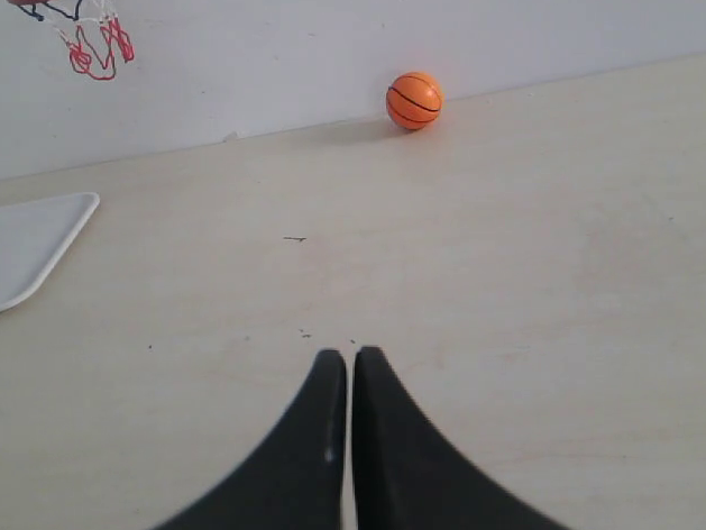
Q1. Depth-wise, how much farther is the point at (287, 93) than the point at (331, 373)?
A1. 559 mm.

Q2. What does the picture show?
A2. A pale wooden surface with a small orange basketball near the back, part of a toy hoop's net at the top left, a white tray-like object at the left edge, and dark gripper fingers in front.

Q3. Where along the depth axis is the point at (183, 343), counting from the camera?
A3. 395 mm.

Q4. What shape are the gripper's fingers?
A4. Tapered, narrowing toward the tips.

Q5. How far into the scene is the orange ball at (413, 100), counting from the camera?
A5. 576 mm.

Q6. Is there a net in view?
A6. Yes, partly in view.

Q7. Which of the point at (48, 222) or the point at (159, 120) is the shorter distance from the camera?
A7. The point at (48, 222).

